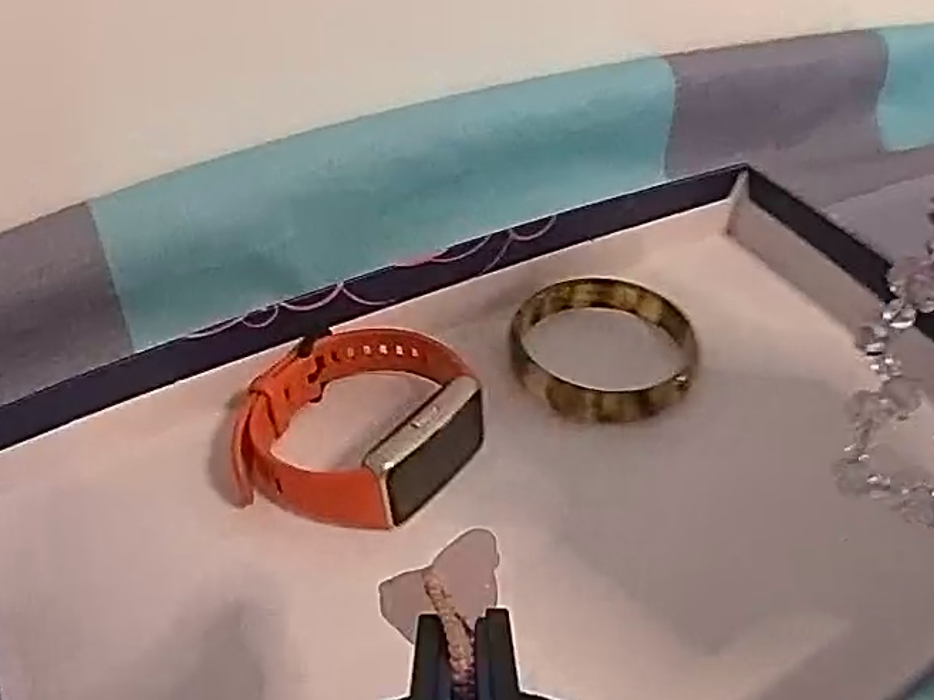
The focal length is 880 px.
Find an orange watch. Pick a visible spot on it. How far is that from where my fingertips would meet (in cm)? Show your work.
Where the fingertips would meet: at (452, 644), depth ≈ 13.1 cm
Orange watch: at (442, 434), depth ≈ 22.9 cm
Ahead = object depth - fingertip depth = 22.9 - 13.1 = 9.8 cm
Right of the fingertips ≈ -0.3 cm
Down from the fingertips ≈ -3.0 cm
Total distance = √(ahead² + right² + down²) = √(9.8² + (-0.3)² + (-3.0)²) = 10.3 cm
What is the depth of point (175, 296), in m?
0.303
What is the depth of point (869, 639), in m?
0.203
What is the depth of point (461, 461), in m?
0.243
